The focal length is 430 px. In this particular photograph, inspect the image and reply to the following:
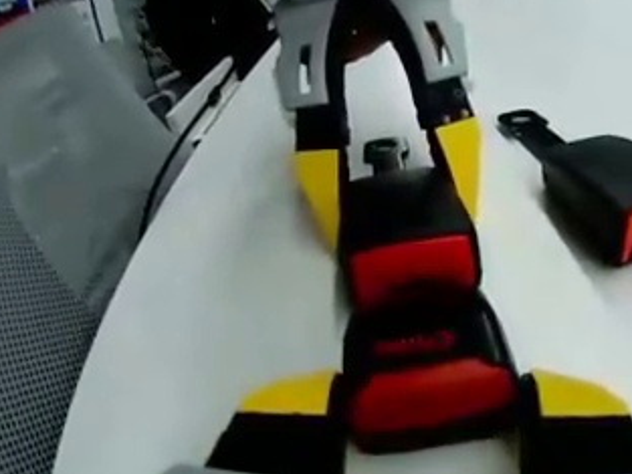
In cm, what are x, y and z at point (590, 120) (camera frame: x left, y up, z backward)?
(-17.8, 7.6, -23.0)

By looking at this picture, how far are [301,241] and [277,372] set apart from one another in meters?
0.079

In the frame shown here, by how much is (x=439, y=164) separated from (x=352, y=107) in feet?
0.611

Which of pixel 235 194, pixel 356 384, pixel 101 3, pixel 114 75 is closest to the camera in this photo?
pixel 356 384

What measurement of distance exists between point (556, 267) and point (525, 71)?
25.7cm

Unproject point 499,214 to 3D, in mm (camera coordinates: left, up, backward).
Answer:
(-85, 10, -185)

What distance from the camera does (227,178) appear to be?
11.97 inches

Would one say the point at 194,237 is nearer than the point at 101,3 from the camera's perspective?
Yes

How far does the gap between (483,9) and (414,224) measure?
0.659 metres

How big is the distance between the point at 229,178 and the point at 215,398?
18.3 cm

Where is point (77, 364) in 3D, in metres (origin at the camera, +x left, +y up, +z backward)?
(0.141, -0.074, -0.211)

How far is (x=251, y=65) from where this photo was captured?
0.963 metres

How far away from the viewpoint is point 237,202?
0.886 feet

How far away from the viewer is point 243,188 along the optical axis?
11.15 inches

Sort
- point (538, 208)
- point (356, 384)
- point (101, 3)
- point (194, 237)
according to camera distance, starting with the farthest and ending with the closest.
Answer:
point (101, 3)
point (194, 237)
point (538, 208)
point (356, 384)

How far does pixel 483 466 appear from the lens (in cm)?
10.2

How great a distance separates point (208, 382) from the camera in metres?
0.160

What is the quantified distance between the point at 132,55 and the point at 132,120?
2128 mm

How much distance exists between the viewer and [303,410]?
95 mm

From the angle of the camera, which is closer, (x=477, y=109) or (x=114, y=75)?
(x=477, y=109)

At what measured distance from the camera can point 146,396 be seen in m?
0.162

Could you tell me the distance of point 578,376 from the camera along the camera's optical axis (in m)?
0.111
